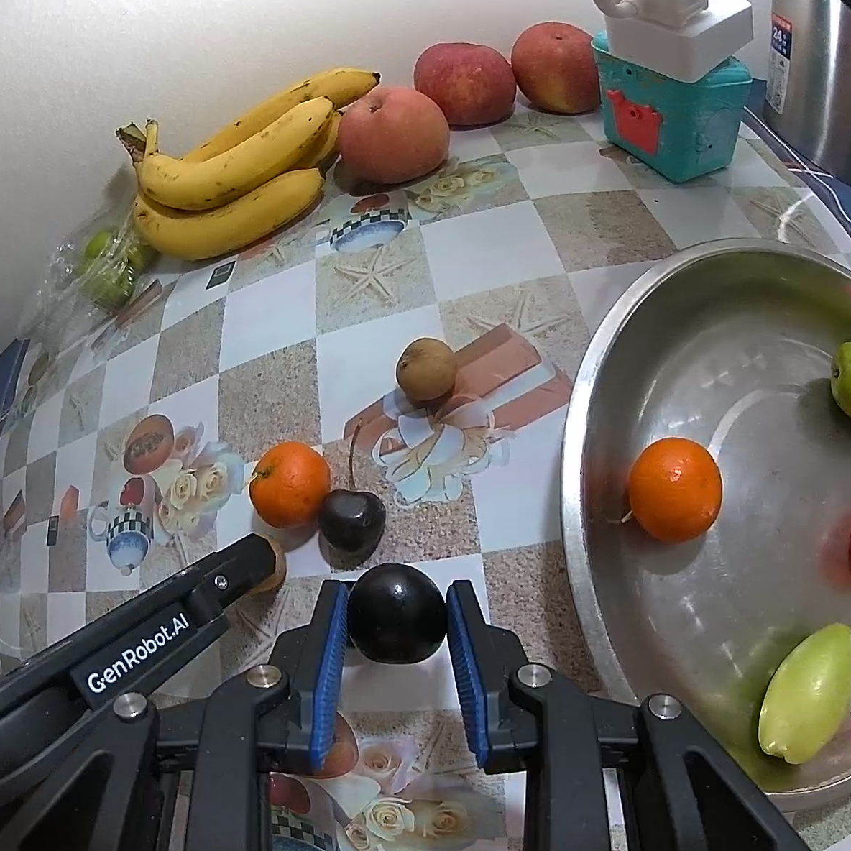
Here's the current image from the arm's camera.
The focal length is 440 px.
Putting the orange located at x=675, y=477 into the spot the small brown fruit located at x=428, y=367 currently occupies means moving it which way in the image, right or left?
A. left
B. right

A.

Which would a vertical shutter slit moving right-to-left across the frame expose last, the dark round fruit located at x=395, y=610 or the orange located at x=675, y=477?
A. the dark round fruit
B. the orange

A.

